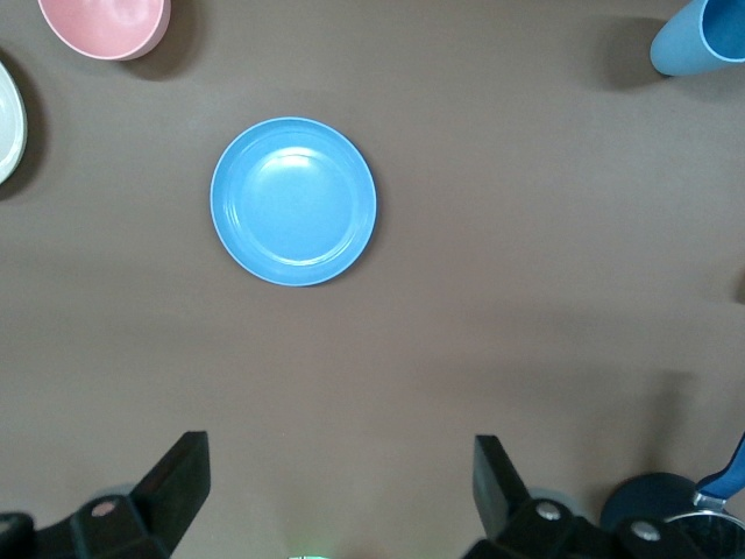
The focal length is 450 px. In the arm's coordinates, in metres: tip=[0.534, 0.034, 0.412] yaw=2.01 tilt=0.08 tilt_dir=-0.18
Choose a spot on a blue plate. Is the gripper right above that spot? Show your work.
Blue plate: pixel (293, 200)
Spot straight below the gripper: (378, 270)
Error right in the picture ~ -0.102 m
Error up in the picture ~ 0.088 m
Picture right, in the arm's axes = (cos(yaw), sin(yaw)) = (cos(2.01), sin(2.01)) = (-0.425, 0.905)
Picture up, in the arm's axes = (-sin(yaw), cos(yaw)) = (-0.905, -0.425)
Move = error right * picture right + error up * picture up = -0.102 * (-0.425, 0.905) + 0.088 * (-0.905, -0.425) = (-0.036, -0.130) m
Target = tip + move = (0.534, 0.034) + (-0.036, -0.130) = (0.498, -0.096) m
Length of the move = sqrt((-0.036)**2 + (-0.130)**2) = 0.135 m
Lined up (within 0.02 m)? 0.135 >= 0.02, so no
